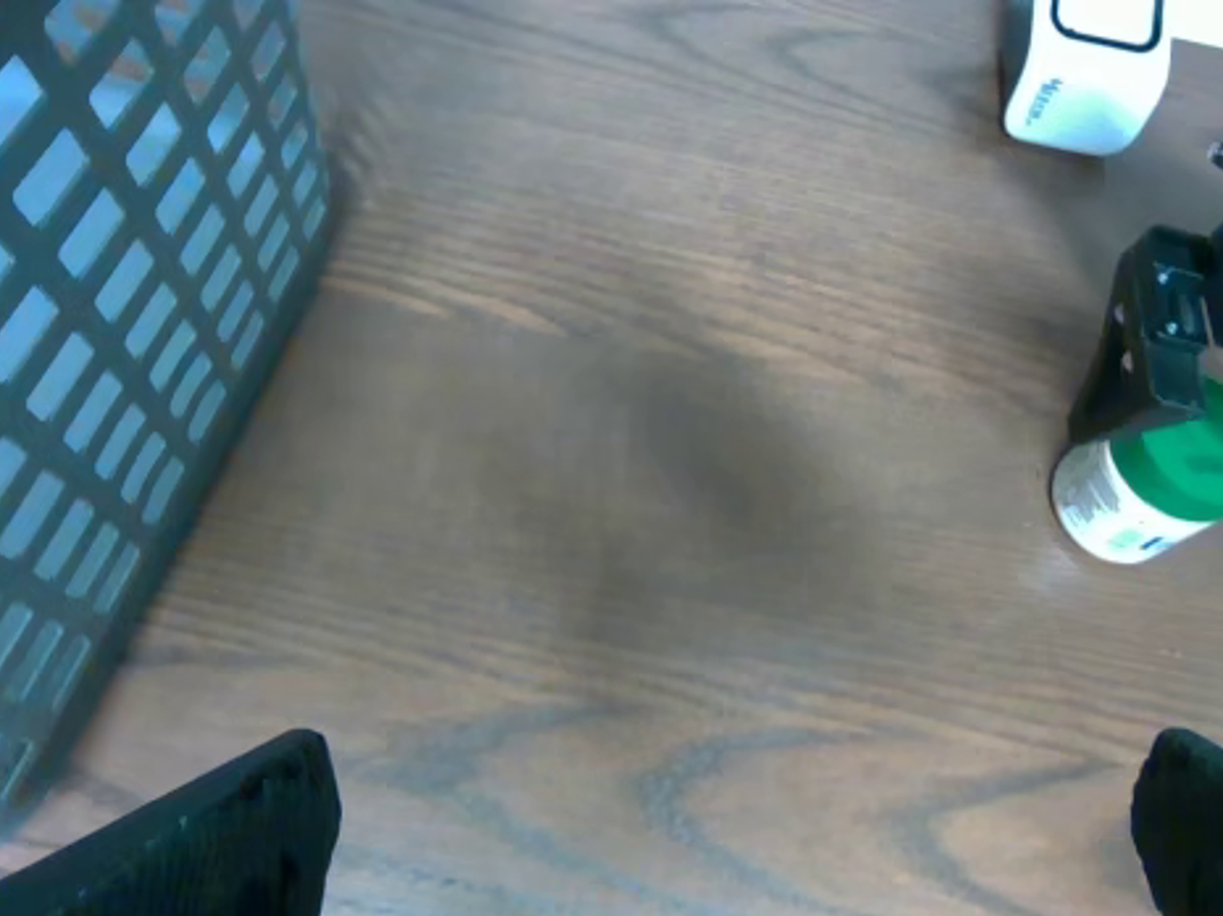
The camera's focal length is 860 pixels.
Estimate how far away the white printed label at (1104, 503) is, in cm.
39.8
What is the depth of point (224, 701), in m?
0.346
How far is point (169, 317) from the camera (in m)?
0.294
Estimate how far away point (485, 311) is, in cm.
43.9
